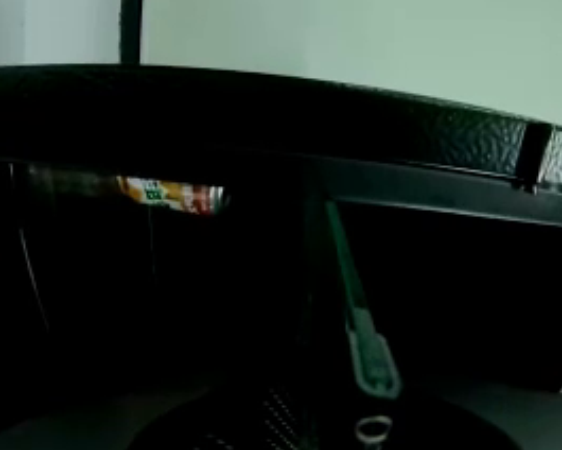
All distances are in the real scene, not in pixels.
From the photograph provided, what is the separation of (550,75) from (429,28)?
29.5cm

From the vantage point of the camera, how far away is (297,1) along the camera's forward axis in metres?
0.50

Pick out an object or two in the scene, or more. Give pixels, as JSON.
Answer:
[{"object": "shelf", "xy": [348, 291]}]

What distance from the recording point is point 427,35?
19.56 inches

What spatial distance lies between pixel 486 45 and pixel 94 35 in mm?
826

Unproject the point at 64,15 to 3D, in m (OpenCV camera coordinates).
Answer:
(-0.441, -0.404, 0.495)

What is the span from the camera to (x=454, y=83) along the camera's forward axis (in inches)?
20.93

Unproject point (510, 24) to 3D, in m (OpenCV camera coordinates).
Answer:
(0.446, -0.388, 0.462)

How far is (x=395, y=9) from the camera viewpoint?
1.585 ft

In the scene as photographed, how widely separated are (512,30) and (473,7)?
3.78 inches

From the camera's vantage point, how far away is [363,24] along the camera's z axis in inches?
19.82

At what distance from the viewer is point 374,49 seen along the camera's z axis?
523mm

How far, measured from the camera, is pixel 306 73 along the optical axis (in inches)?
22.02

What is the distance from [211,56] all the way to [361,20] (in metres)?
0.29

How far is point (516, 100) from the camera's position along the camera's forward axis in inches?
20.81
